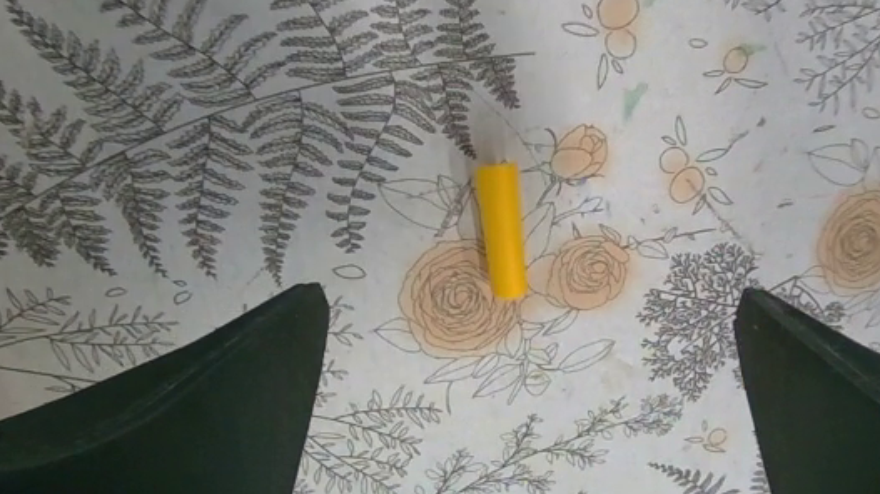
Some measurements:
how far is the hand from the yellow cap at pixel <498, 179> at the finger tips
62 millimetres
